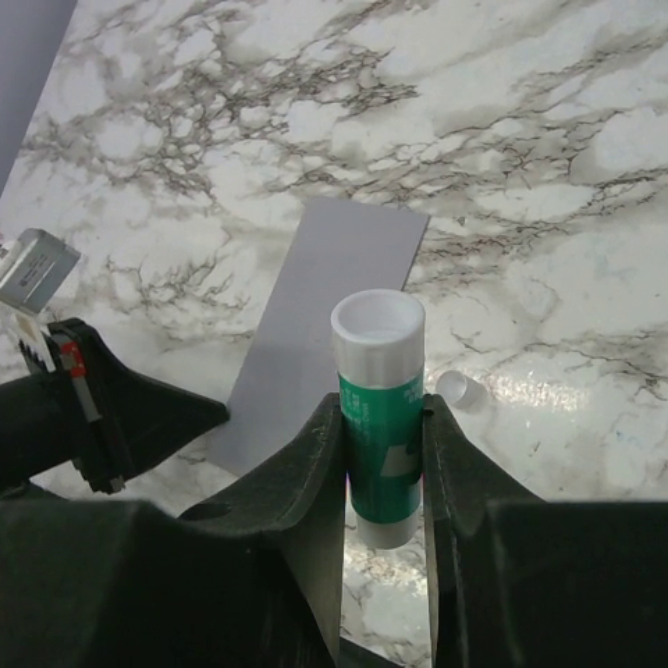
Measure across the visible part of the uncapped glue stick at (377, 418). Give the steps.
True size ≈ 1.7 cm
Endpoints: (345, 418), (420, 418)
Size in the image = 420 - 345 = 75 px
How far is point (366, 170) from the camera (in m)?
0.416
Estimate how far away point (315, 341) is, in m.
0.395
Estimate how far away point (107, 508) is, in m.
0.038
